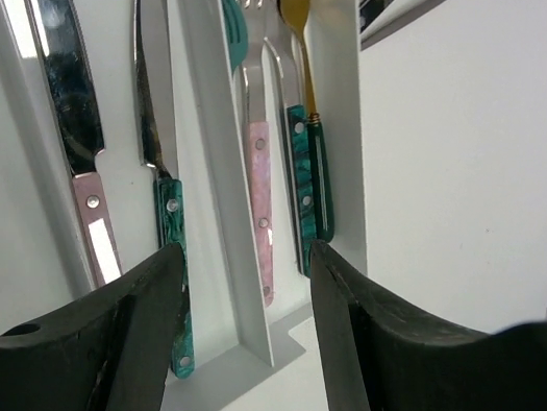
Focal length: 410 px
Prompt: Pick the nearer of pixel 80,363 and pixel 320,294.
Response: Pixel 80,363

Prompt: what depth is pixel 423,91 at
Response: Roughly 12.5 inches

Prompt: which of pixel 217,18 and pixel 289,79 does the camera see from farther away
Response: Pixel 289,79

Prompt: I'm checking: pixel 218,152 further than 14 inches from the camera? (Y/N)
Response: N

Prompt: Guess how far pixel 372,39 is from the lens.
Response: Roughly 10.6 inches

